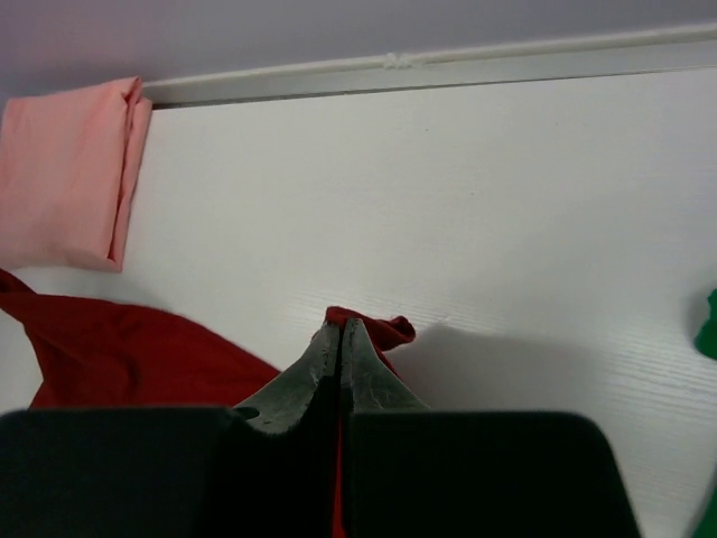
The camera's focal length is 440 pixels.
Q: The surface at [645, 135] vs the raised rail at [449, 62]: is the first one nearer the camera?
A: yes
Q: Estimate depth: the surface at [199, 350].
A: 410 mm
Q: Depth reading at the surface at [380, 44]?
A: 379 mm
